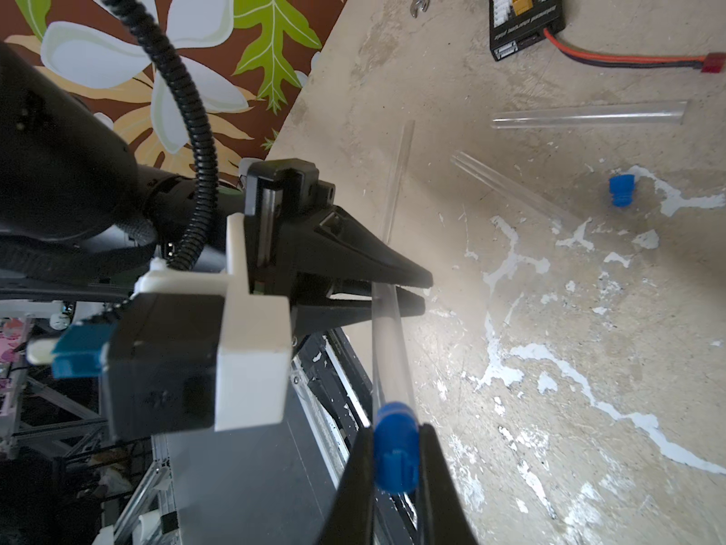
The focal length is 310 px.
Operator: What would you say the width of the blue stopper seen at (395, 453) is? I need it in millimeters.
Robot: 12mm
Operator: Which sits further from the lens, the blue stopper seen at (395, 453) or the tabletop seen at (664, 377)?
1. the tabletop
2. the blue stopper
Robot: 1
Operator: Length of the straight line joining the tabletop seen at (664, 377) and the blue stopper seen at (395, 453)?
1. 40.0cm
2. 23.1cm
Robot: 2
